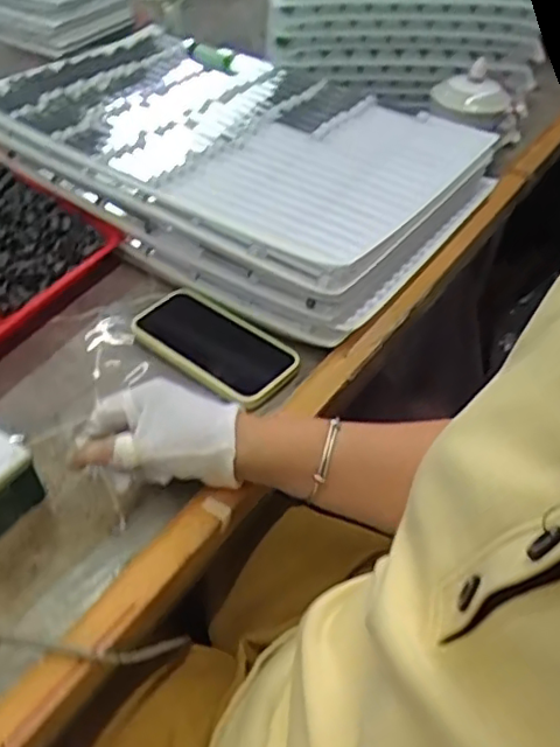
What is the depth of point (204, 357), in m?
0.623
